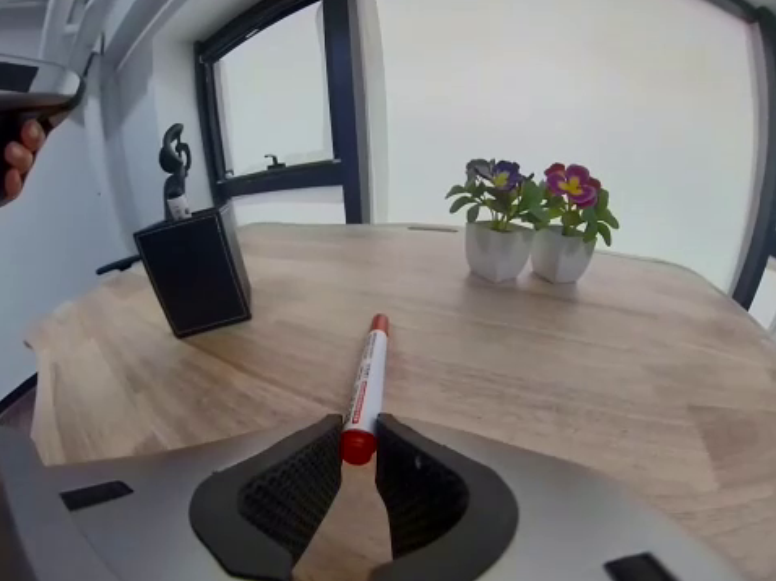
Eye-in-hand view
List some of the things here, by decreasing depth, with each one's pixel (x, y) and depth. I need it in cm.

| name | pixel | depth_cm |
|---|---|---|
| potted flower | [502, 203] | 22.9 |
| potted flower | [577, 210] | 21.6 |
| black pen holder box | [195, 268] | 20.8 |

